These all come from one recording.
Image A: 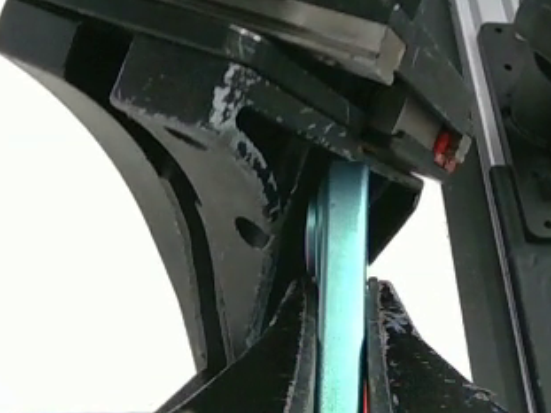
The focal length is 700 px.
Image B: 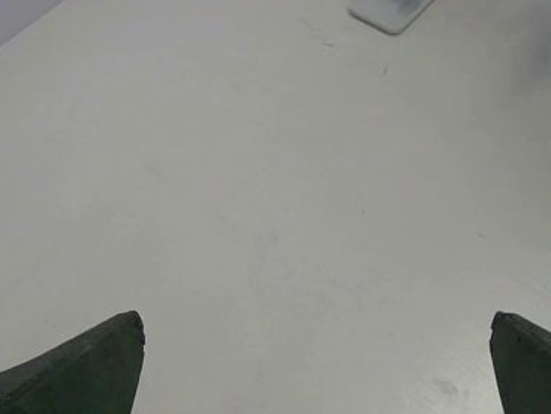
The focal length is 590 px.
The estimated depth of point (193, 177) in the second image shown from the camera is 21.5 inches.
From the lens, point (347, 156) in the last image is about 21.0 inches away.
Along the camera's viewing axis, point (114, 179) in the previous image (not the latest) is 17.7 inches out.
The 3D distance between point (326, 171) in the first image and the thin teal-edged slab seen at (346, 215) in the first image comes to 0.5 inches.
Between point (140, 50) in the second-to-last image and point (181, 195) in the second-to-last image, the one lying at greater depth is point (181, 195) in the second-to-last image.
